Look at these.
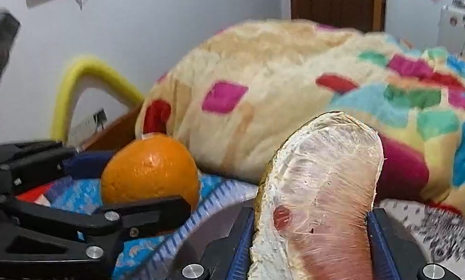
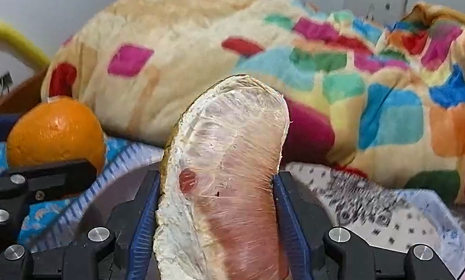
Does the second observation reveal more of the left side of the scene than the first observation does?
no
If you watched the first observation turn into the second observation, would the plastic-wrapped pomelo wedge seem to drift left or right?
left
